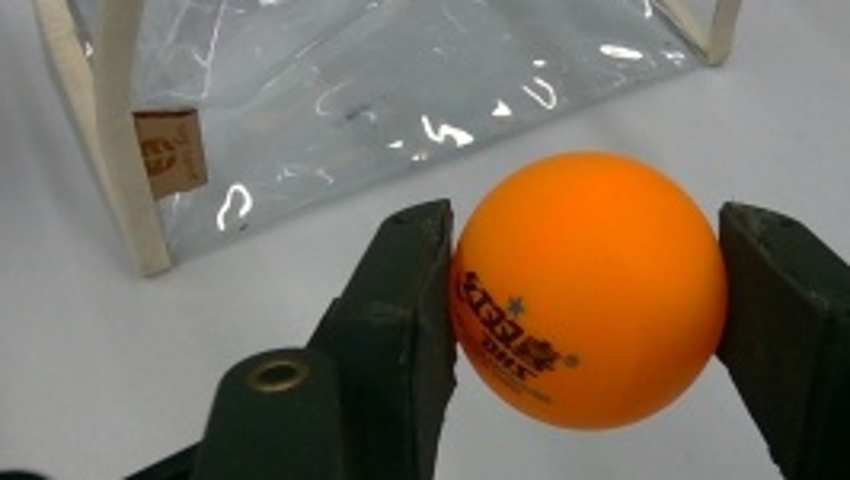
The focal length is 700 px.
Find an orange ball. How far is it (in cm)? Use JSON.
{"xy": [589, 292], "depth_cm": 7.3}
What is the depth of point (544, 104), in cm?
28.9
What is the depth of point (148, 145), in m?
0.205
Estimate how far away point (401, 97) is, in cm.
28.2
